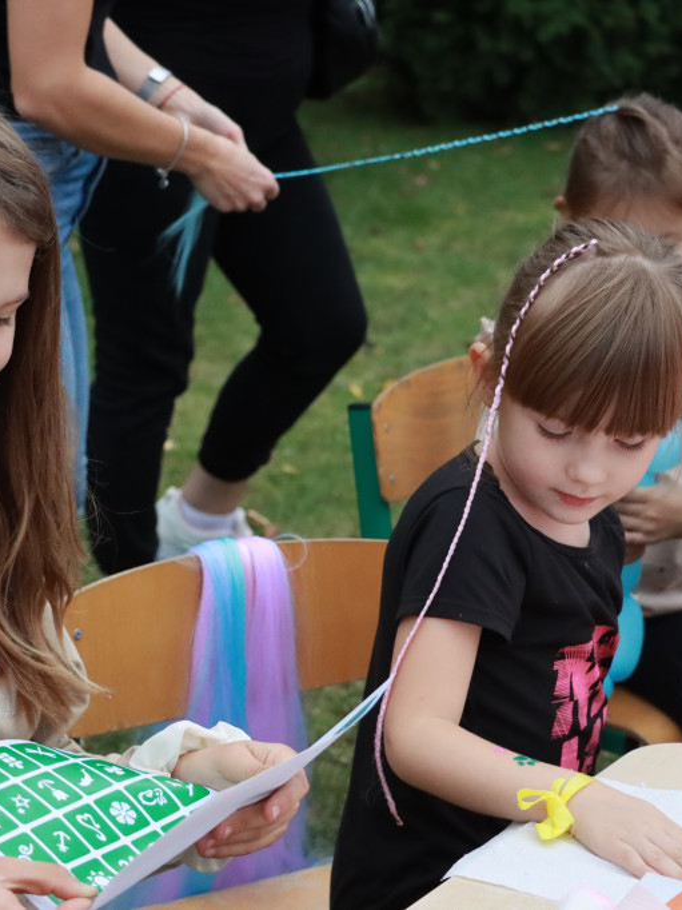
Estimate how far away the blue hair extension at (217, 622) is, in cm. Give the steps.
Edge pixels: (217, 539), (217, 722)
Real span ≈ 22.5 cm
Span in the image = 722 - 539 = 183 px
Focal length ≈ 1430 px
Depth = focal length * real span / span in the image = 1430 * 22.5 / 183 = 175.8 cm
